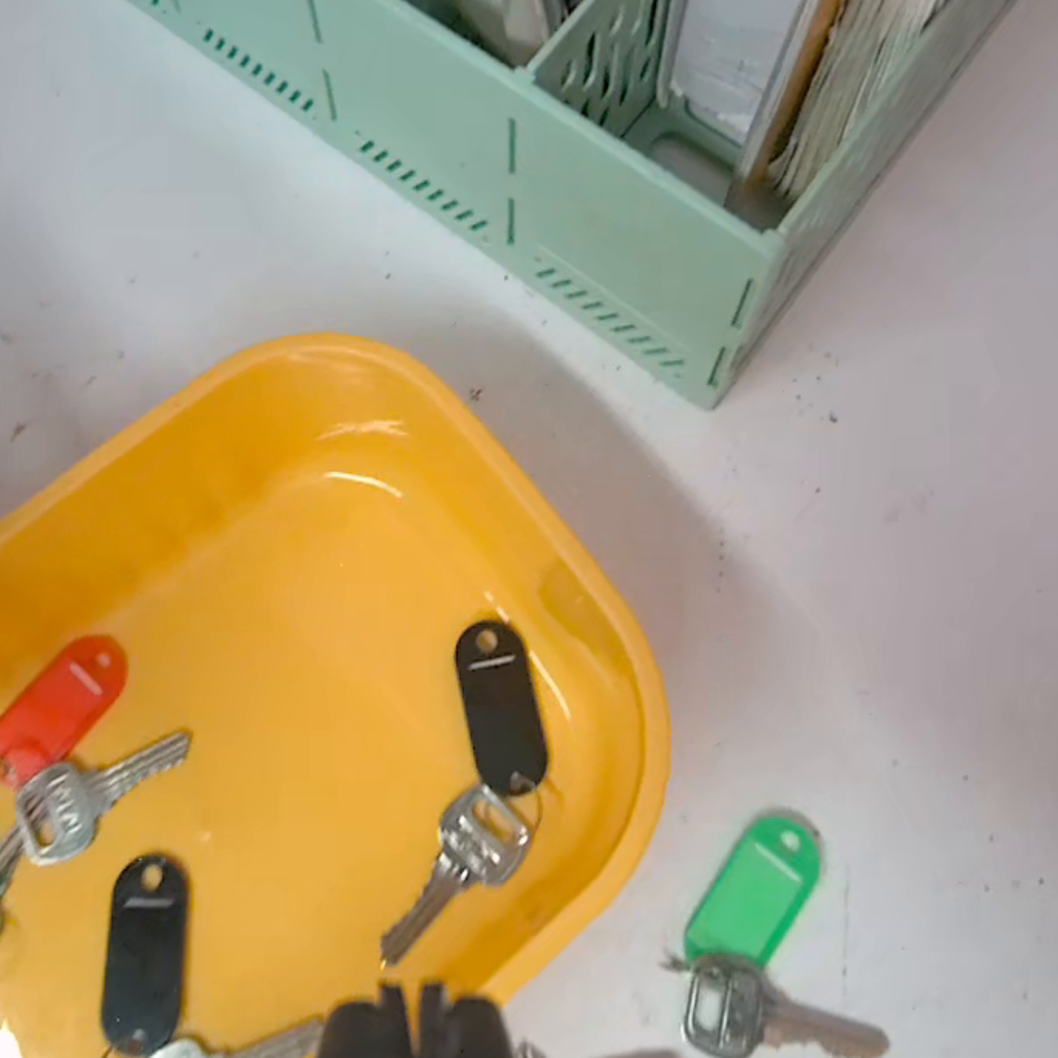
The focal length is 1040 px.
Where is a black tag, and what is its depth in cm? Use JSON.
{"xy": [491, 655], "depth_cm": 31.6}
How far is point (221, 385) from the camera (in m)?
0.288
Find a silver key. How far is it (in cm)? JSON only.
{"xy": [480, 829], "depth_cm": 30.2}
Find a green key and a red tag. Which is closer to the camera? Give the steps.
Green key: pixel (758, 893), depth ≈ 29.0 cm
Red tag: pixel (78, 687), depth ≈ 32.2 cm
Comparison: 29.0 < 32.2
Closer to the camera: green key
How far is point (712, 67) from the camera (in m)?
0.328
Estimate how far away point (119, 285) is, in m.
0.377
